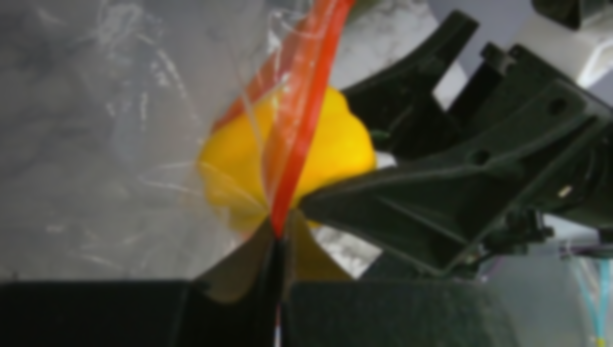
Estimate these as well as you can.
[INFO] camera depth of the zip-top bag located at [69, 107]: 0.322 meters
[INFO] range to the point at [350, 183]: 0.164 meters
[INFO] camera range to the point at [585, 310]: 0.722 meters
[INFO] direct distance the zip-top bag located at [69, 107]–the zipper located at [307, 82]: 0.302 meters
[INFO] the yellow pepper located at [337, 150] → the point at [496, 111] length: 0.086 meters
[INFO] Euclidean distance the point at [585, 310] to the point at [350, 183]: 0.816 meters
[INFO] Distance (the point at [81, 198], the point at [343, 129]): 0.262 meters
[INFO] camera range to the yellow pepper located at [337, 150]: 0.166 meters
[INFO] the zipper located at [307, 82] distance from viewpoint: 0.111 meters
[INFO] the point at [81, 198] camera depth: 0.313 meters
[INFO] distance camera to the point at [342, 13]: 0.112 meters
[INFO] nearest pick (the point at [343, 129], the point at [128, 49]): the point at [343, 129]
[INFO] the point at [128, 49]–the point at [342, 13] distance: 0.320 meters
